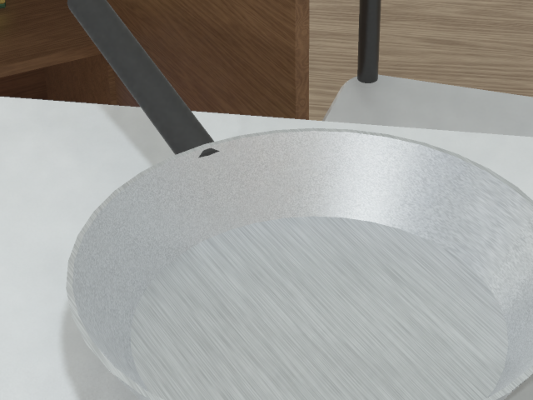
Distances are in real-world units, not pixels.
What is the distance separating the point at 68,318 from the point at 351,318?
0.468ft

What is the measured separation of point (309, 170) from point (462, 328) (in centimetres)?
13.4

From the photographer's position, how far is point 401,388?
0.579 metres

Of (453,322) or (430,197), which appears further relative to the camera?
(430,197)

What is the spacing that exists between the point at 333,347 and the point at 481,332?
0.074 meters

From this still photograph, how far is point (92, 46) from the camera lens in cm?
149.8

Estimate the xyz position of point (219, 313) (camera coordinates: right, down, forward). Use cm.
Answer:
(-2.4, 5.7, 62.6)

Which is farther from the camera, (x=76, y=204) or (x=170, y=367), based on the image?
(x=76, y=204)

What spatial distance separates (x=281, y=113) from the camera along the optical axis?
1.143 metres

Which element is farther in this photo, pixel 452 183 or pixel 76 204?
pixel 76 204

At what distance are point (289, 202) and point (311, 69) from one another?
78.00 inches

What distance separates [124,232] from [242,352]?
9.2 cm

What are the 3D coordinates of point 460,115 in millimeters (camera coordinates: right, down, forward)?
(248, -108, 1593)

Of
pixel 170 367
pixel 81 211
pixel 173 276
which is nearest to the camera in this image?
pixel 170 367

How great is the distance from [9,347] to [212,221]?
0.133m

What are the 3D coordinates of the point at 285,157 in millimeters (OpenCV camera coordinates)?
(10, -23, 691)

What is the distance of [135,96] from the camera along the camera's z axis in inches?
28.48

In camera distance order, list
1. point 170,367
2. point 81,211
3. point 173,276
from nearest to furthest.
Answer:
1. point 170,367
2. point 173,276
3. point 81,211

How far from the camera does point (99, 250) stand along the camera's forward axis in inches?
24.42

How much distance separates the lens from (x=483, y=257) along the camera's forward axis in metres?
0.648

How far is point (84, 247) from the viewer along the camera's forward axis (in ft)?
1.999

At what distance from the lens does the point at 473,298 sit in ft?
2.076

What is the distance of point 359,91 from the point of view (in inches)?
64.87
